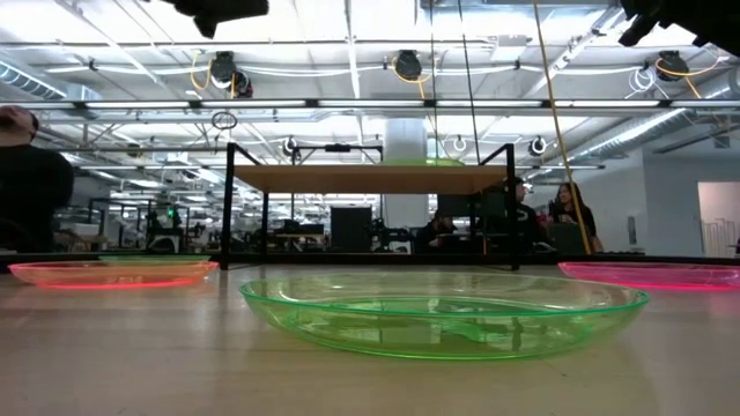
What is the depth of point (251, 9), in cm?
45.3
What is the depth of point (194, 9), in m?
0.458
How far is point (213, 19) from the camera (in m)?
0.460
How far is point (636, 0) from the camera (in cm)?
43.1
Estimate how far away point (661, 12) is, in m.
0.446
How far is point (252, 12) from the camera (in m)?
0.454
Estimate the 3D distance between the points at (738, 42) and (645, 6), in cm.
10.1
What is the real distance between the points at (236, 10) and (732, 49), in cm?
55.3
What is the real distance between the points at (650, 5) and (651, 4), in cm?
0.2
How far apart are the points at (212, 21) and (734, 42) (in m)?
0.582
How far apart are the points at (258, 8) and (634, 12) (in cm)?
44.4
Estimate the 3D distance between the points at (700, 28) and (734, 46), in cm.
3.8
